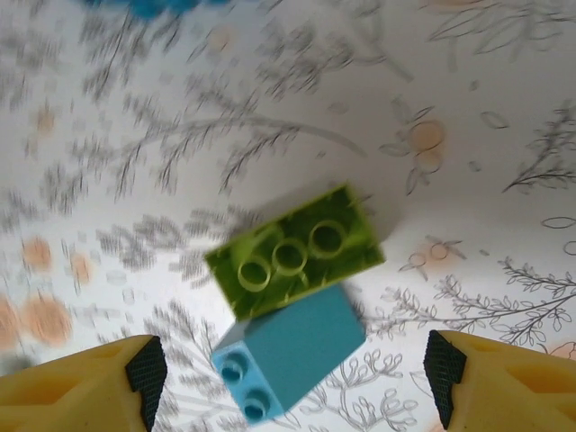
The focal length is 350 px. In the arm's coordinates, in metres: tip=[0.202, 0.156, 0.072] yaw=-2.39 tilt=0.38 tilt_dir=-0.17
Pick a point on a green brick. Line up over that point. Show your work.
Green brick: pixel (292, 253)
Spot straight below the gripper: (318, 296)
Gap right in the image ≈ -0.010 m
Gap up in the image ≈ 0.016 m
Image right, in the arm's axes = (cos(yaw), sin(yaw)) = (cos(-2.39), sin(-2.39)) = (-0.731, -0.683)
Image up, in the arm's axes = (-sin(yaw), cos(yaw)) = (0.683, -0.731)
Move = gap right * image right + gap up * image up = -0.010 * (-0.731, -0.683) + 0.016 * (0.683, -0.731) = (0.018, -0.005) m
New position = tip + move = (0.202, 0.156) + (0.018, -0.005) = (0.220, 0.151) m
Length of the move = sqrt(0.018^2 + (-0.005)^2) = 0.019 m
Lined up before moving (within 0.02 m)? 0.019 < 0.02, so yes
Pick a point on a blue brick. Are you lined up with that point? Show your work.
Blue brick: pixel (288, 355)
Spot straight below the gripper: (318, 296)
Gap right in the image ≈ -0.010 m
Gap up in the image ≈ -0.021 m
Image right, in the arm's axes = (cos(yaw), sin(yaw)) = (cos(-2.39), sin(-2.39)) = (-0.731, -0.683)
Image up, in the arm's axes = (-sin(yaw), cos(yaw)) = (0.683, -0.731)
Move = gap right * image right + gap up * image up = -0.010 * (-0.731, -0.683) + (-0.021) * (0.683, -0.731) = (-0.007, 0.022) m
New position = tip + move = (0.202, 0.156) + (-0.007, 0.022) = (0.195, 0.178) m
Length of the move = sqrt((-0.007)^2 + 0.022^2) = 0.023 m
Lined up (within 0.02 m)? 0.023 >= 0.02, so no
